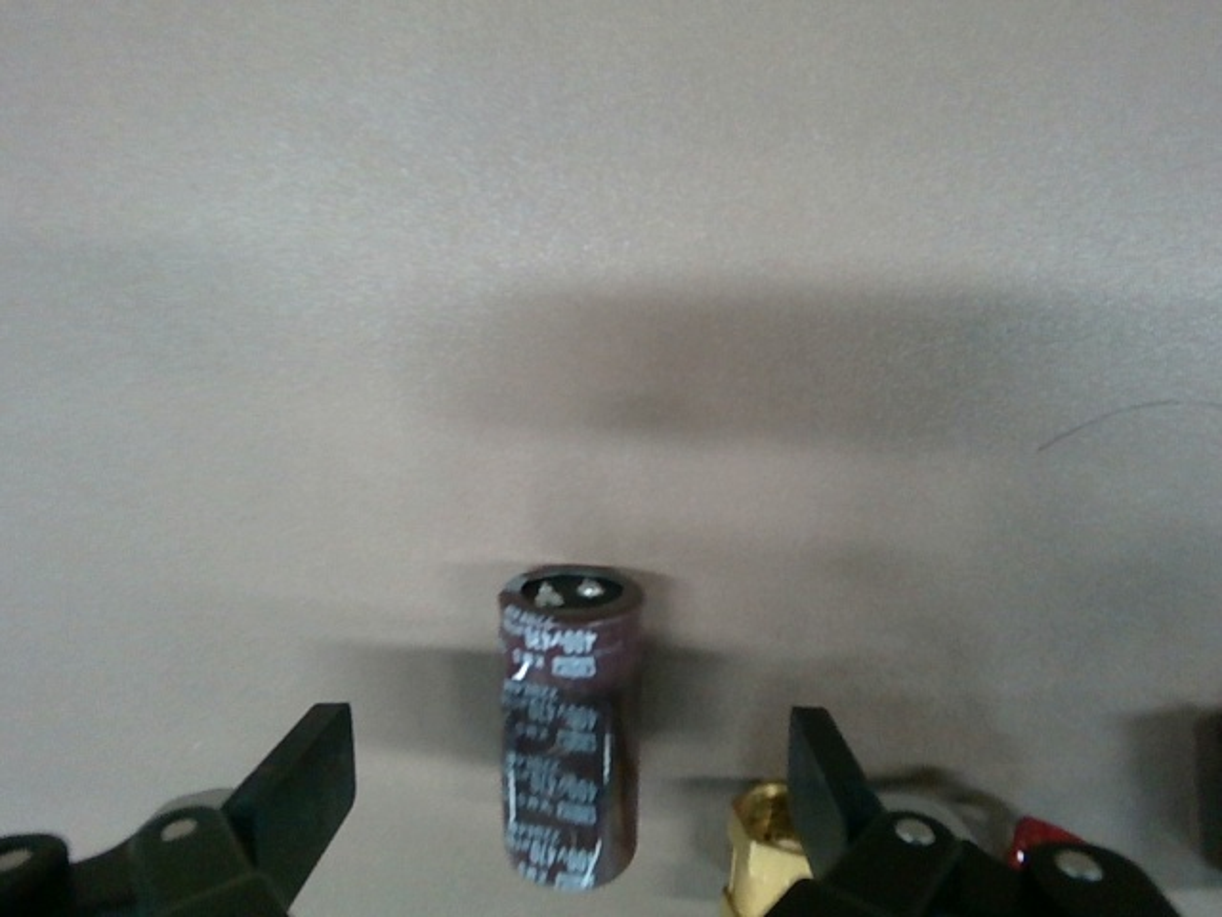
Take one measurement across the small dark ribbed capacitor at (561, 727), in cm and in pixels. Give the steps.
True span ≈ 2.7 cm
Opposite edges: (505, 727), (636, 727)
Apparent span = 636 - 505 = 131 px
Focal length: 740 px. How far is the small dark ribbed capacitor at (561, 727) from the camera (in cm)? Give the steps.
Depth = focal length * true span / apparent span = 740 * 2.7 / 131 = 15.3 cm
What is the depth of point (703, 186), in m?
0.149
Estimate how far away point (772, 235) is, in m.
0.150
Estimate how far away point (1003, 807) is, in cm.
17.1
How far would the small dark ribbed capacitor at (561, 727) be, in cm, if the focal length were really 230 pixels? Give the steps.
Depth = focal length * true span / apparent span = 230 * 2.7 / 131 = 4.7 cm
